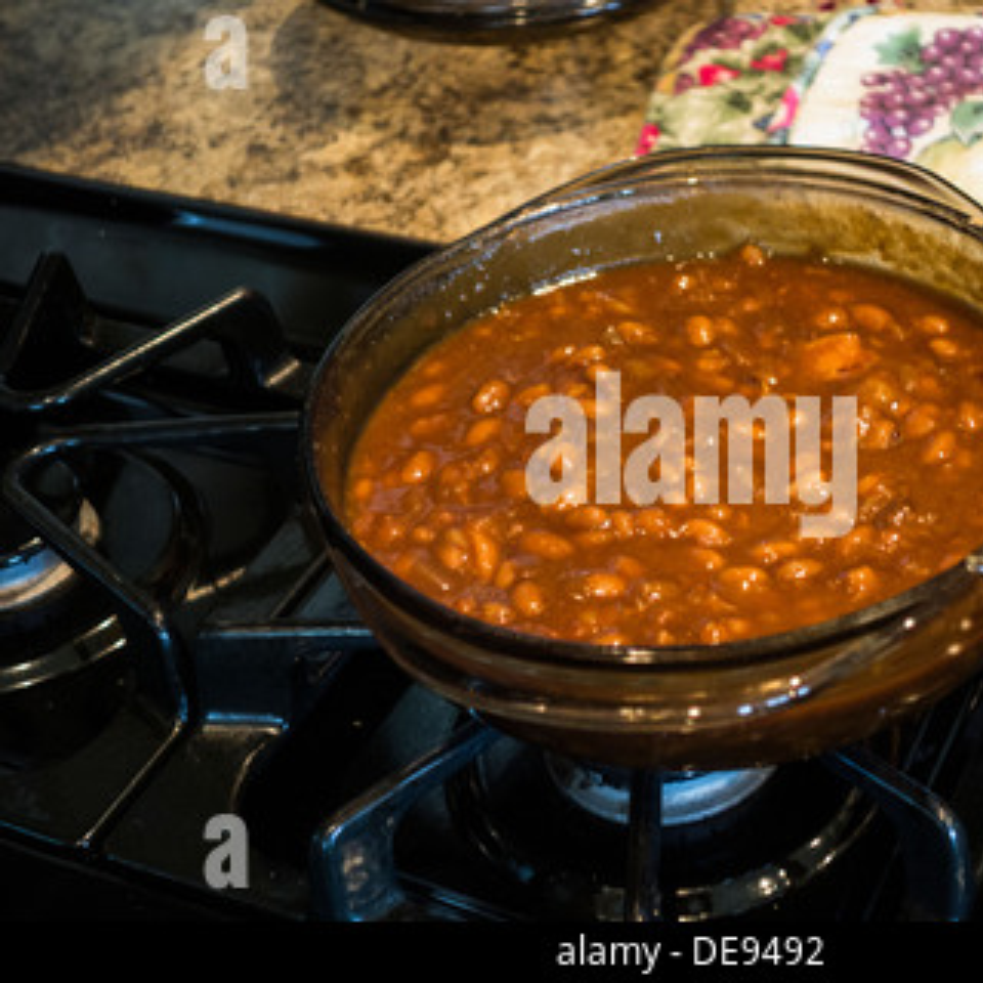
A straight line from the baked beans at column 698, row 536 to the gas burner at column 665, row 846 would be 10.1cm long.
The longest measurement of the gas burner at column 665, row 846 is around 11.7cm.
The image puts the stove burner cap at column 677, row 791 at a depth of 70.5cm.
